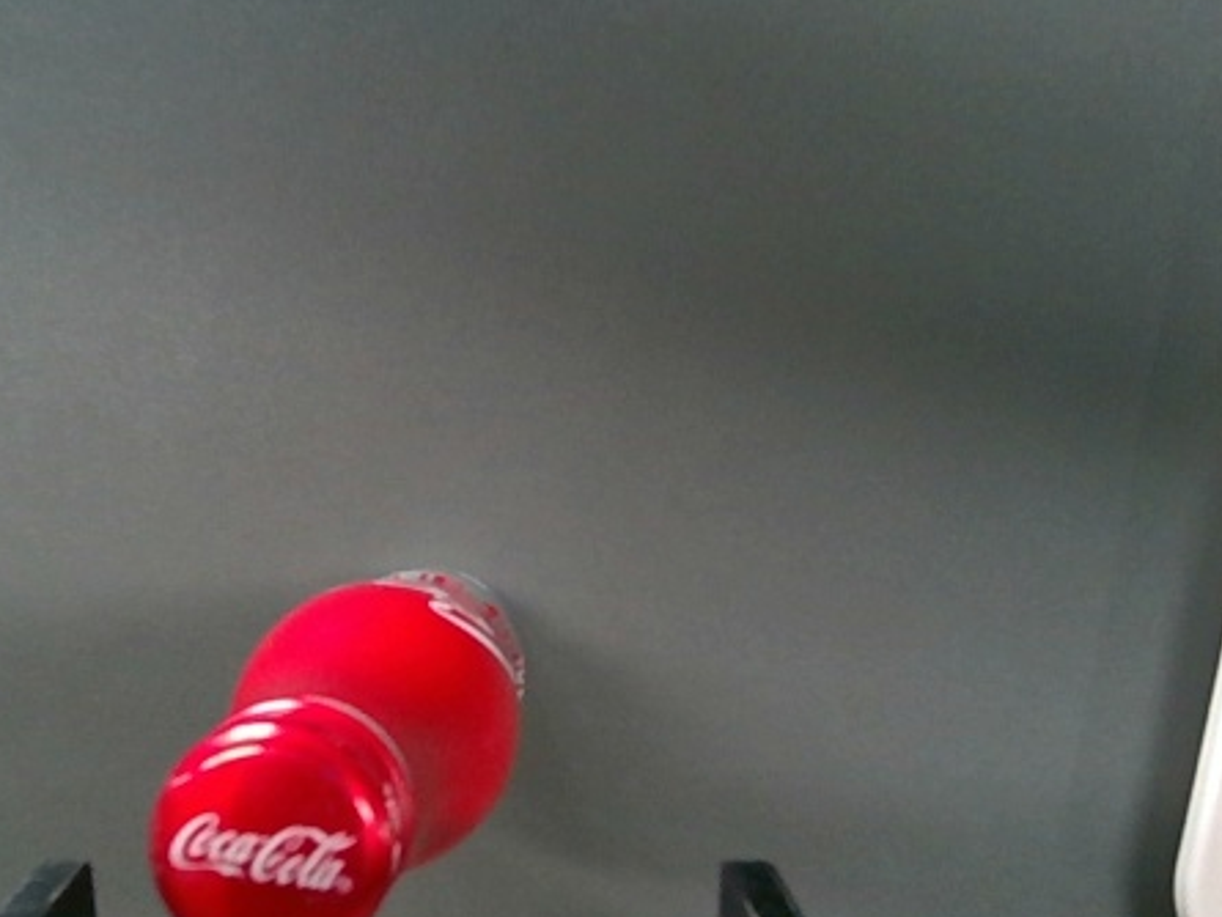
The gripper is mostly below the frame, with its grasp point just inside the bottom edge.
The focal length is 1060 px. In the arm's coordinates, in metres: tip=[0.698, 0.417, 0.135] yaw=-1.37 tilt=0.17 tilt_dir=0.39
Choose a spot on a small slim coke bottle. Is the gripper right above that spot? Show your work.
Small slim coke bottle: pixel (361, 750)
Where the gripper would land: (396, 881)
Error right in the picture ≈ 0.000 m
Error up in the picture ≈ 0.025 m
Picture right, in the arm's axes = (cos(yaw), sin(yaw)) = (cos(-1.37), sin(-1.37)) = (0.199, -0.980)
Picture up, in the arm's axes = (-sin(yaw), cos(yaw)) = (0.980, 0.199)
Move = error right × picture right + error up × picture up = 0.000 × (0.199, -0.980) + 0.025 × (0.980, 0.199) = (0.025, 0.005) m
Target = tip + move = (0.698, 0.417) + (0.025, 0.005) = (0.723, 0.422) m
Length of the move = √(0.025² + 0.005²) = 0.025 m
Lined up (within 0.02 m)? 0.025 ≥ 0.02, so no
